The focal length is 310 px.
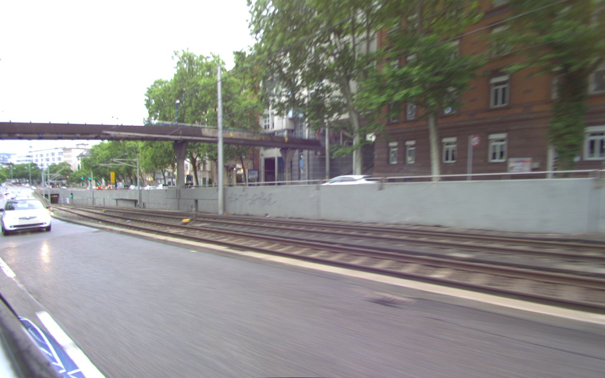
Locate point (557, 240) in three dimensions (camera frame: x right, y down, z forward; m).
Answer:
(6.95, 1.37, 8.40)

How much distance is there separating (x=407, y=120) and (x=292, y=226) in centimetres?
1819

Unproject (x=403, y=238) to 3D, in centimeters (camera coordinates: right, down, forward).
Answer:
(302, 142, 902)

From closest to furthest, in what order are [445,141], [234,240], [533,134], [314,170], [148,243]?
1. [148,243]
2. [234,240]
3. [533,134]
4. [445,141]
5. [314,170]

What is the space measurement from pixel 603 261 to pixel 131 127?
86.0 ft

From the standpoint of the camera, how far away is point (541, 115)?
20.0 metres

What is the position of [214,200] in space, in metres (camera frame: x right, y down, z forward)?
(-6.04, 0.86, 22.82)

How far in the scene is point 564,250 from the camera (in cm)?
758

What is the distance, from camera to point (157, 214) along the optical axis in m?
26.6

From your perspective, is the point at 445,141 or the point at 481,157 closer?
the point at 481,157

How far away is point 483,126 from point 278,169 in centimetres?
2733

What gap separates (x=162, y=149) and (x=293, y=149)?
27774 millimetres

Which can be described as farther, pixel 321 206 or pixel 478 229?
pixel 321 206

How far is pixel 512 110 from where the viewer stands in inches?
842

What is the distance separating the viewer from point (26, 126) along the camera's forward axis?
19938 millimetres

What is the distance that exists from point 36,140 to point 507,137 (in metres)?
31.4

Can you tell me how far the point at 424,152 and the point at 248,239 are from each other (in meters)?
20.2

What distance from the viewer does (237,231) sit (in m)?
12.9

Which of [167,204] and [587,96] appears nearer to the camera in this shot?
[587,96]

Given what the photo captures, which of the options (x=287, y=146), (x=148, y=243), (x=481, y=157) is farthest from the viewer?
(x=287, y=146)

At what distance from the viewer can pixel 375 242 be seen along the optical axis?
949 cm

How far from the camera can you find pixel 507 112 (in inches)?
850

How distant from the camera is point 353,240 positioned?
996 centimetres
